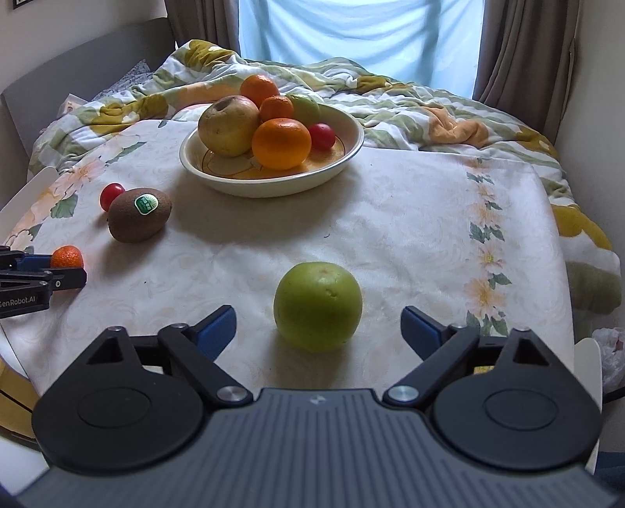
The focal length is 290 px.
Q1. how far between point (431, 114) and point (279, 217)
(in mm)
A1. About 690 mm, straight-line.

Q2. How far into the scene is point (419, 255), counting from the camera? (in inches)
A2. 8.5 in or so.

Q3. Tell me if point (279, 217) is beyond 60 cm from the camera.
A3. No

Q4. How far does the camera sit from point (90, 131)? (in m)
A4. The camera is 0.747 m from point (90, 131).

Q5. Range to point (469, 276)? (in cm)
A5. Somewhere near 20.1 cm.

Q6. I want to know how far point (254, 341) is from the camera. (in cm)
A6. It's 17.1 cm away.

